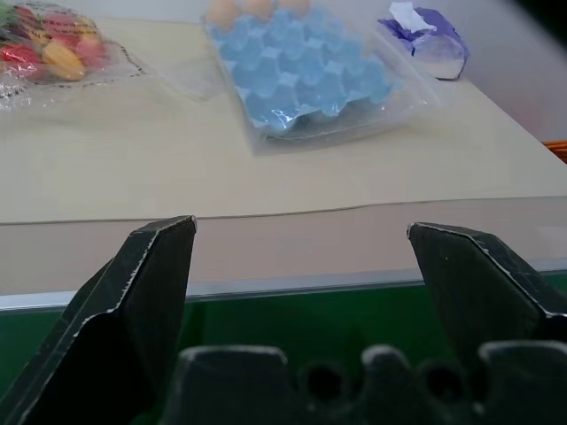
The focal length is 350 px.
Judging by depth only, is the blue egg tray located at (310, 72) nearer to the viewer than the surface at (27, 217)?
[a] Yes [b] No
b
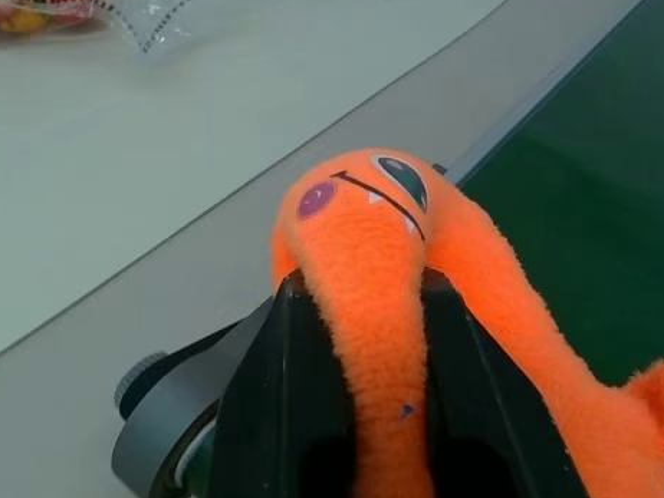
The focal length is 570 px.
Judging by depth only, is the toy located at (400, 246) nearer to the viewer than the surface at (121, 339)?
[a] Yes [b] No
a
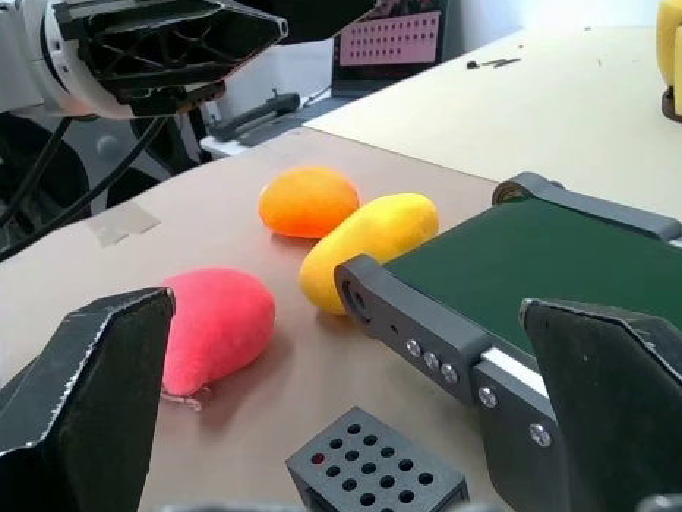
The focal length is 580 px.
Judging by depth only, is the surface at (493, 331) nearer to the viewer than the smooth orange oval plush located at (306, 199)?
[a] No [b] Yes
b
